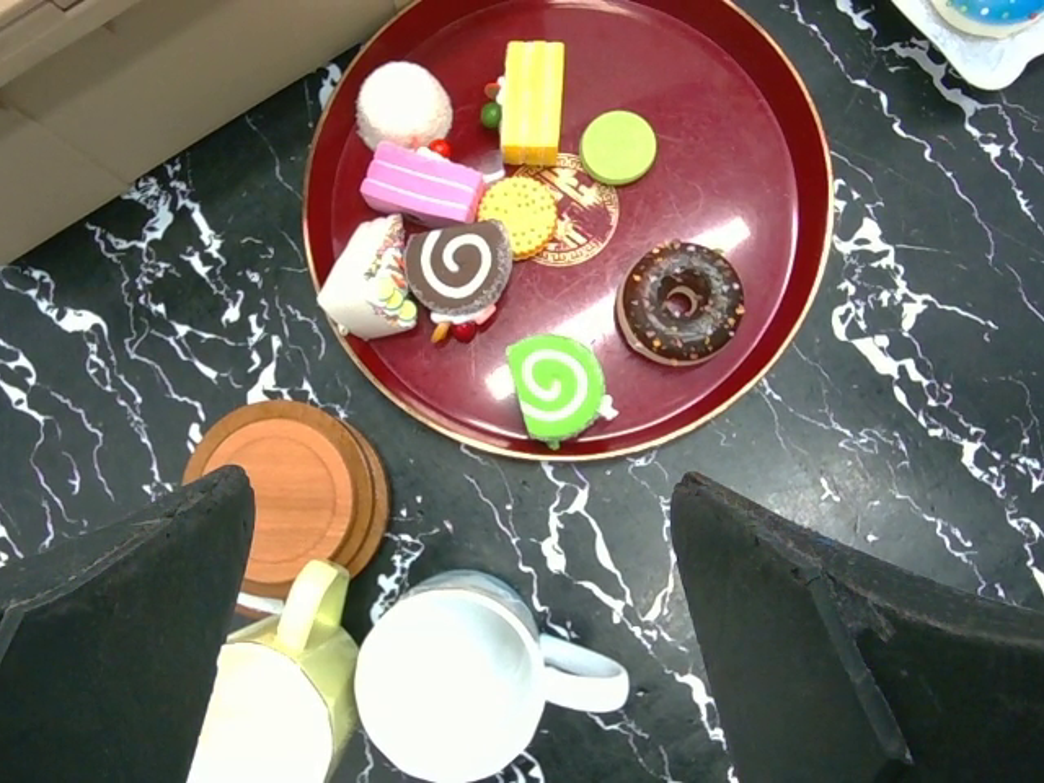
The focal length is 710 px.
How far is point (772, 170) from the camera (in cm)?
41.6
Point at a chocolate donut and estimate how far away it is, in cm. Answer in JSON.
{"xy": [682, 286], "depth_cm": 39.2}
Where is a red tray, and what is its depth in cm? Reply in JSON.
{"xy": [677, 61], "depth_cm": 42.7}
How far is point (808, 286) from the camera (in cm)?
38.9
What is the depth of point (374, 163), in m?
0.408
